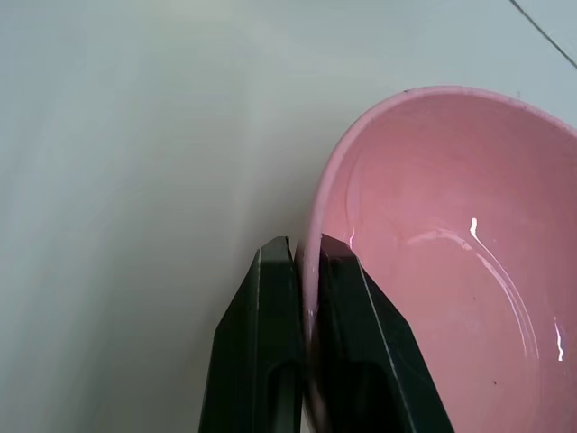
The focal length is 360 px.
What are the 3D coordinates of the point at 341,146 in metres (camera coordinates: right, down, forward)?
(0.013, -0.016, 0.080)

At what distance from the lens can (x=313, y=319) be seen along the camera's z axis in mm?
69

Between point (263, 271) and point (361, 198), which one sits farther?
point (361, 198)

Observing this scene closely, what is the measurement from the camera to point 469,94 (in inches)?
3.79

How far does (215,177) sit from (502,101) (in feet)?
0.317

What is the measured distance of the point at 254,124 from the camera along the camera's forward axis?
146 millimetres

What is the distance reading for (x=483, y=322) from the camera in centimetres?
13.7

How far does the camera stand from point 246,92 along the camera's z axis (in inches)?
6.05

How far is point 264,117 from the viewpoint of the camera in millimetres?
148

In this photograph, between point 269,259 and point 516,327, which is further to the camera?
point 516,327

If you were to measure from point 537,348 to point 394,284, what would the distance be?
0.227 ft

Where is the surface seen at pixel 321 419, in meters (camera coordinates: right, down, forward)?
(0.007, 0.037, 0.065)

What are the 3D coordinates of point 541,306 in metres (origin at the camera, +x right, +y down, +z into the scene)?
(0.104, 0.036, 0.142)

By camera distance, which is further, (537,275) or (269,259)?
(537,275)

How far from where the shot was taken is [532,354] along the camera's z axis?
0.457 ft

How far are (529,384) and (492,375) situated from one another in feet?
0.056

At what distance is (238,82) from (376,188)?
0.077 metres

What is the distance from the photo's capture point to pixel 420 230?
5.25 inches

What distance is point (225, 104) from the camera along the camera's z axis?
150 millimetres
